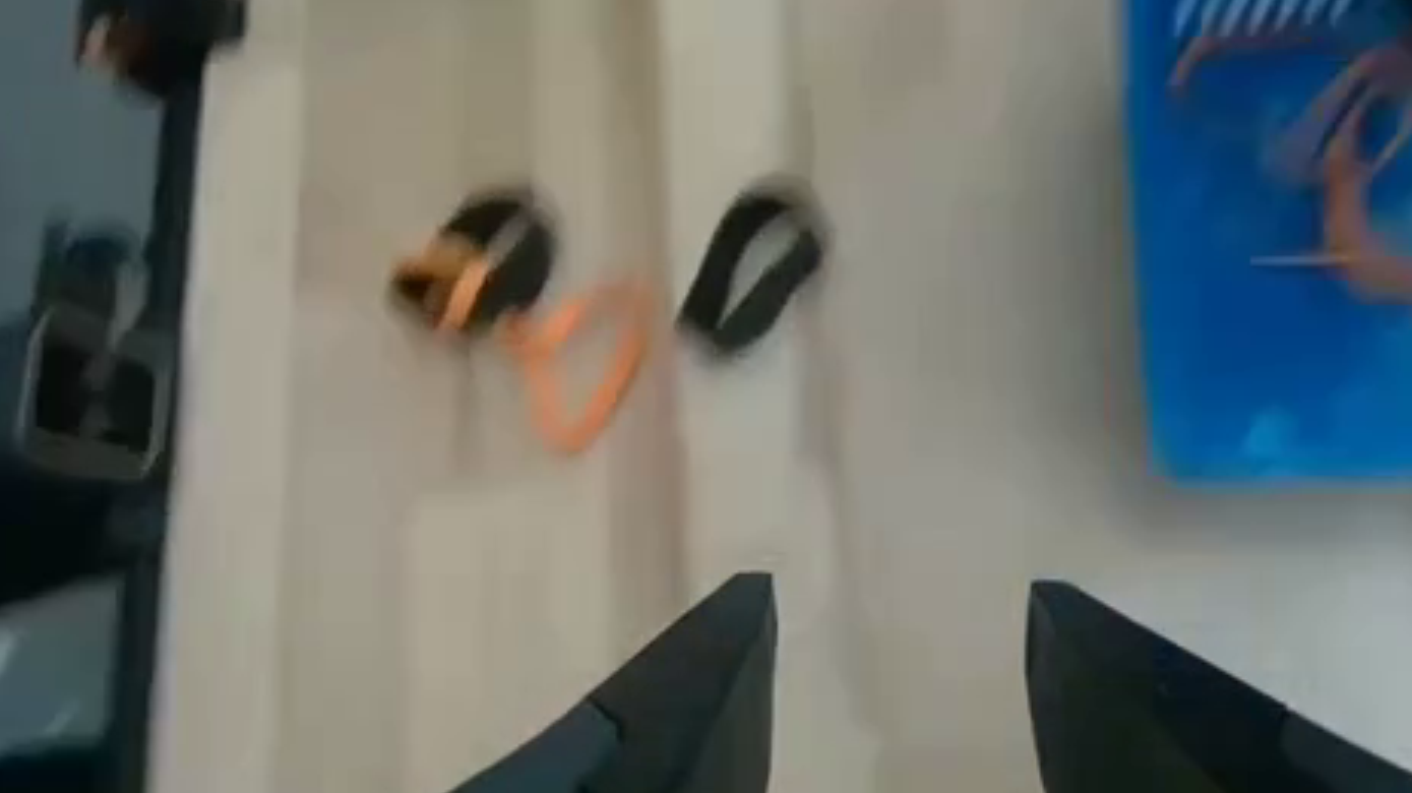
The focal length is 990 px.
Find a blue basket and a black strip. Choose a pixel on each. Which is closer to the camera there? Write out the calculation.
Blue basket: at (1315, 382), depth ≈ 25.6 cm
Black strip: at (727, 327), depth ≈ 28.6 cm
Compare the depths: 25.6 < 28.6
Answer: blue basket
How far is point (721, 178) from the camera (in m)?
0.312
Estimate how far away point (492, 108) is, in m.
0.339
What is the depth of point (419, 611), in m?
0.303
